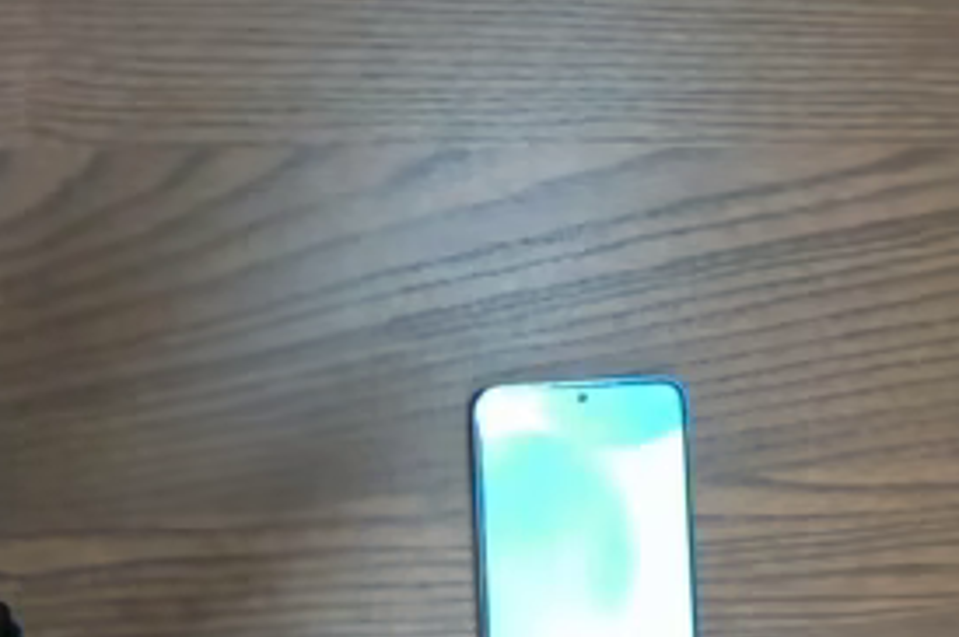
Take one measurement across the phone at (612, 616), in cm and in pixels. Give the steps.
True size ≈ 7.6 cm
Endpoints: (479, 623), (696, 613)
Apparent size = √((696 − 479)² + (623 − 613)²) = 217 px
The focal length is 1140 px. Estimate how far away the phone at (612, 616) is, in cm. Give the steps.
Depth = focal length × true size / apparent size = 1140 × 7.6 / 217 = 39.9 cm
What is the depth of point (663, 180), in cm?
41.5
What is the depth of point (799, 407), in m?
0.423
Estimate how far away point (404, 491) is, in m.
0.385
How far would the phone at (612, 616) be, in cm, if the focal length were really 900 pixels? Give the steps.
Depth = focal length × true size / apparent size = 900 × 7.6 / 217 = 31.5 cm
